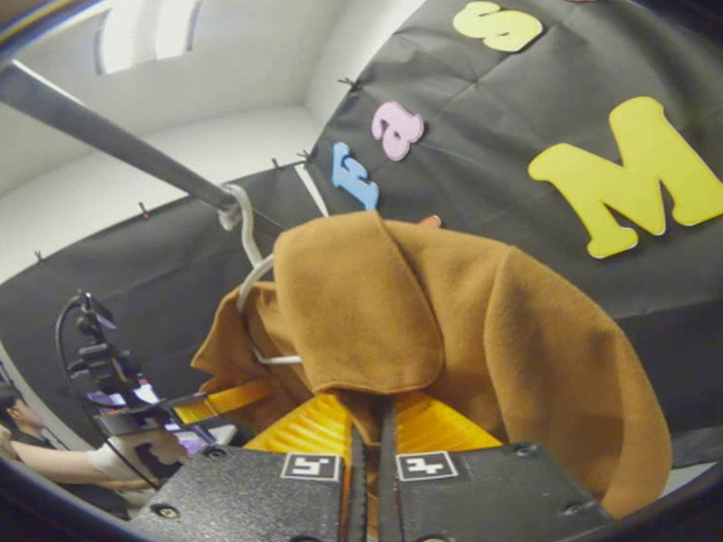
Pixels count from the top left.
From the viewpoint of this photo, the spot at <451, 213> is 31.0 inches away.
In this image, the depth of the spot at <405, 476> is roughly 2.3 inches.
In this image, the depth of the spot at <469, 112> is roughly 22.0 inches.
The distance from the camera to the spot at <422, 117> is 26.7 inches.
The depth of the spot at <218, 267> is 48.3 inches.
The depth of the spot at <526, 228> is 23.9 inches.
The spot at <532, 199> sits 21.9 inches from the camera.
